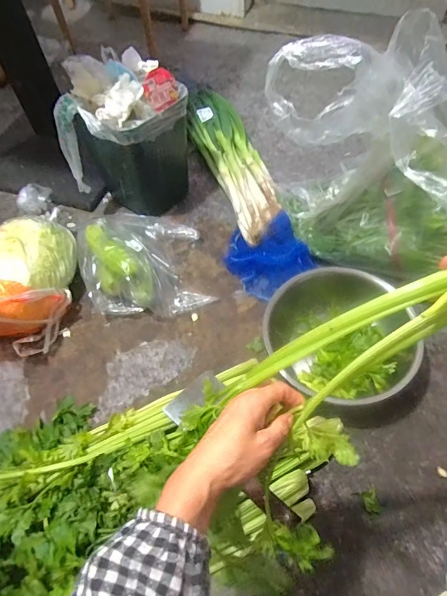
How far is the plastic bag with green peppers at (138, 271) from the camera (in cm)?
91.2
